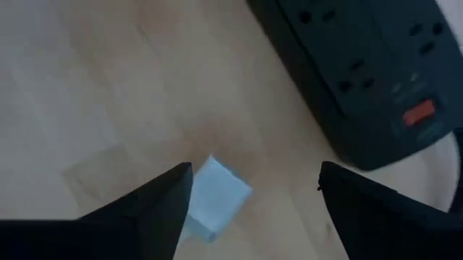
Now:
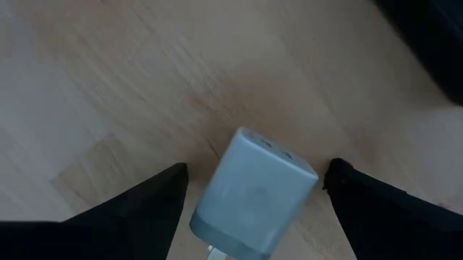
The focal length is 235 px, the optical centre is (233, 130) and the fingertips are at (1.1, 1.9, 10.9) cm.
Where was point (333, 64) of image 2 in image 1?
[271, 127]
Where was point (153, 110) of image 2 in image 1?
[154, 133]
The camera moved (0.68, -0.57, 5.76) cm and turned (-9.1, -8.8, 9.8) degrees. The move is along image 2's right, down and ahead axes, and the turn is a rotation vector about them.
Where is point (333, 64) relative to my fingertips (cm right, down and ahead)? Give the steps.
Match in image 1: (271, 127)
Lens distortion: small
Corrected for the turn = (271, 127) rotated by (9.1, 8.8, -9.8) degrees = (306, 79)
Shift in x = 306 - 333 = -27 px
Pixels from centre = 306 - 233 = 73 px
Depth = (focal length * move right - pixels from centre * move ahead) / shift = (235 * 0.68 - 73 * 5.76) / (-27) = (159.8 - 420.48) / (-27) = -260.68 / (-27) = 9.7 cm
Right of the camera = (x - centre x) * depth / focal length = (333 - 233) * 9.7 / 235 = 4.1 cm
Down from the camera = (y - centre y) * depth / focal length = (64 - 130) * 9.7 / 235 = -2.7 cm
From the fingertips = (right, down, depth) - fingertips = (4.1, -2.7, 9.7) - (1.1, 1.9, 10.9) = (3.0, -4.6, -1.2) cm
Between the fingers? no
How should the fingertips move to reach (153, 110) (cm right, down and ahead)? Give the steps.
Match in image 1: (154, 133)
Lens distortion: small
Corrected for the turn = (154, 133) rotated by (9.1, 8.8, -9.8) degrees = (190, 106)
Shift in x = 190 - 153 = 37 px
Pixels from centre = 190 - 233 = -43 px
Depth = (focal length * move right - pixels from centre * move ahead) / shift = (235 * 0.68 - (-43) * 5.76) / 37 = (159.8 - (-247.68)) / 37 = 407.48 / 37 = 11.0 cm
Right of the camera = (x - centre x) * depth / focal length = (153 - 233) * 11.0 / 235 = -3.7 cm
Down from the camera = (y - centre y) * depth / focal length = (110 - 130) * 11.0 / 235 = -0.9 cm
From the fingertips = (right, down, depth) - fingertips = (-3.7, -0.9, 11.0) - (1.1, 1.9, 10.9) = (-4.8, -2.8, 0.1) cm
Between the fingers? no
